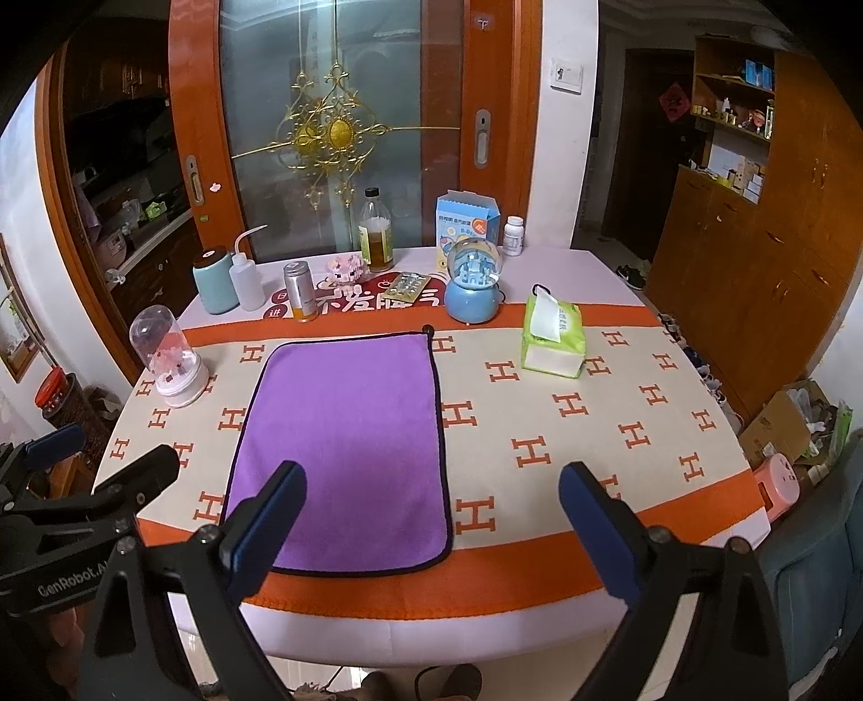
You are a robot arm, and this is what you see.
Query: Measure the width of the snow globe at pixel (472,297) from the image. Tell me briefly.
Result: My estimate is 86 mm.
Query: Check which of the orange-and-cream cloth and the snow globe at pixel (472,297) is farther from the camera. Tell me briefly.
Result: The snow globe is more distant.
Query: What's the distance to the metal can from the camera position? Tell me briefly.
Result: Maybe 548 mm.
